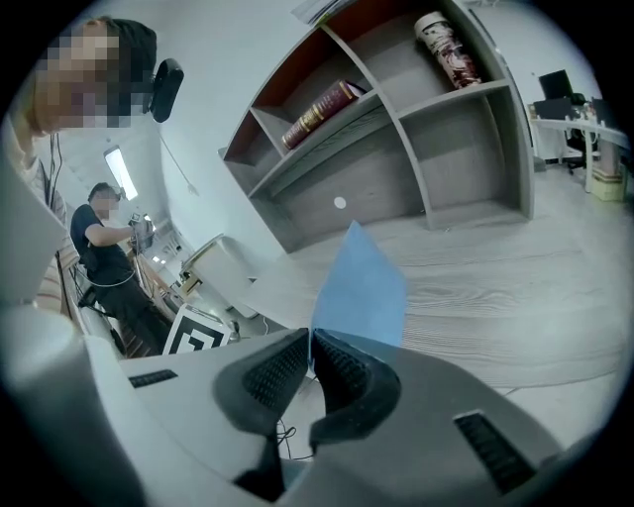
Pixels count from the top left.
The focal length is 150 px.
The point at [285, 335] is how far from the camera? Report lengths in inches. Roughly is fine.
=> It's roughly 4 inches from the lens.
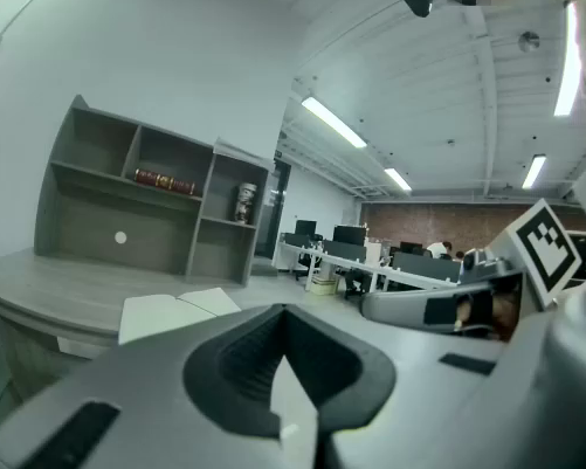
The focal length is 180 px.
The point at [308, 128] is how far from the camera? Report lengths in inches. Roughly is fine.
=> It's roughly 107 inches from the lens.
